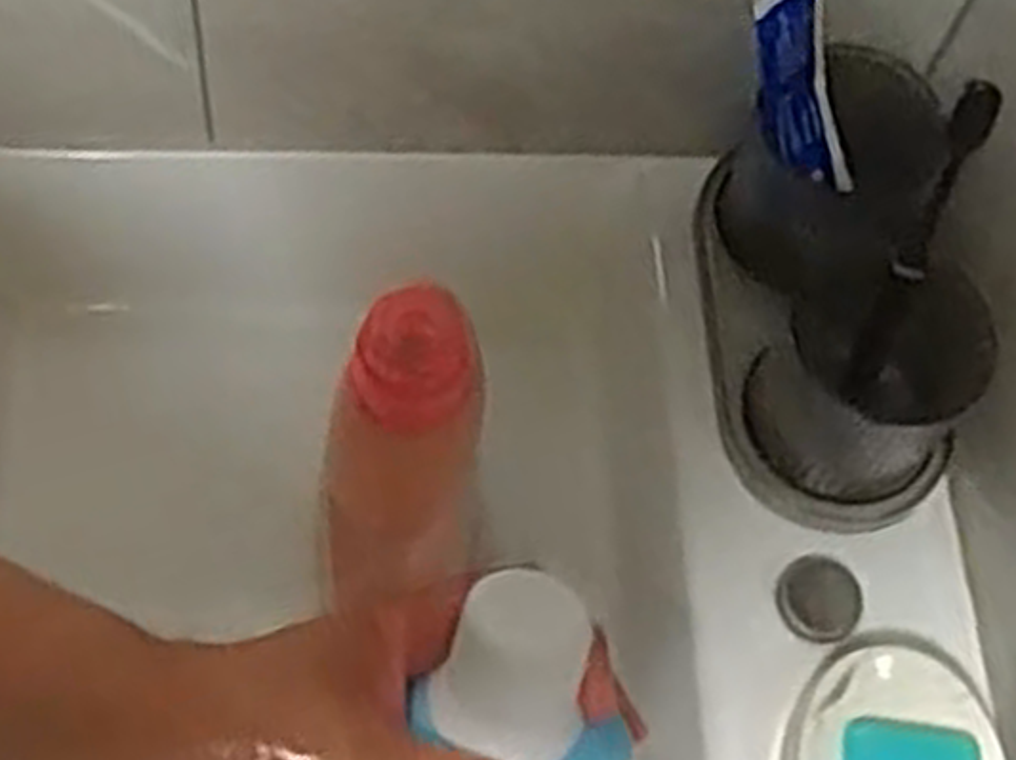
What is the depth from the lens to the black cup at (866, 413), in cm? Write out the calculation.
Opposite edges: (745, 380), (991, 380)
Actual size across the line of sight ≈ 10.4 cm
Size in pixels = 991 − 745 = 246 px
Focal length ≈ 1510 px
Depth = focal length × actual size ÷ size in pixels = 1510 × 10.4 ÷ 246 = 63.8 cm
